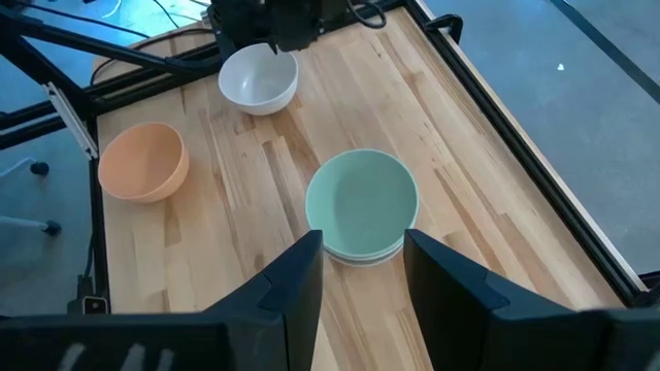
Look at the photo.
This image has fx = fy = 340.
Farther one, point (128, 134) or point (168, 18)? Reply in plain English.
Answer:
Of point (128, 134) and point (168, 18), the one farther from the camera is point (168, 18).
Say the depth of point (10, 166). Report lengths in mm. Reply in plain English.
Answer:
In this image, the depth of point (10, 166) is roughly 1786mm.
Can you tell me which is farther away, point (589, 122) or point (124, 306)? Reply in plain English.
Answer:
Comparing how far point (589, 122) and point (124, 306) are from the camera, the farther is point (589, 122).
